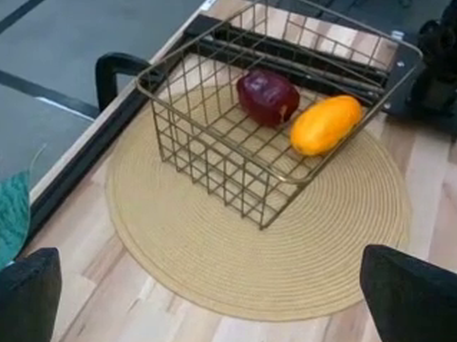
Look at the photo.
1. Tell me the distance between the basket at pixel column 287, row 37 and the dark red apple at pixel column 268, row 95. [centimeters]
Approximately 22.6 cm.
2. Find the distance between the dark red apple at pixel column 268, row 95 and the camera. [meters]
Approximately 0.601 m.
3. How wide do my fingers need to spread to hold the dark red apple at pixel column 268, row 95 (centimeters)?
Approximately 8.2 cm.
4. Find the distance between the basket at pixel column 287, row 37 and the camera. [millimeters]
Approximately 772 mm.
